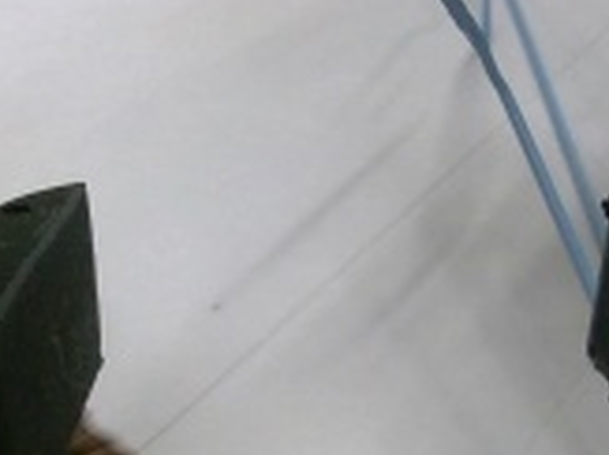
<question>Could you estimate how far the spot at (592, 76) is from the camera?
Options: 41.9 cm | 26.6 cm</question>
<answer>41.9 cm</answer>
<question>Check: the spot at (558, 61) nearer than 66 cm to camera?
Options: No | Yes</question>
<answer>Yes</answer>
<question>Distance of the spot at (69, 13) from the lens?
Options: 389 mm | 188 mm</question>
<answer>389 mm</answer>
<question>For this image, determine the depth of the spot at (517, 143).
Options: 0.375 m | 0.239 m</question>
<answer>0.375 m</answer>
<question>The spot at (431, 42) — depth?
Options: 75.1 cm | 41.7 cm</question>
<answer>41.7 cm</answer>
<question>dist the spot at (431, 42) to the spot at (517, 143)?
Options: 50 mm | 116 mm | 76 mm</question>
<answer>76 mm</answer>
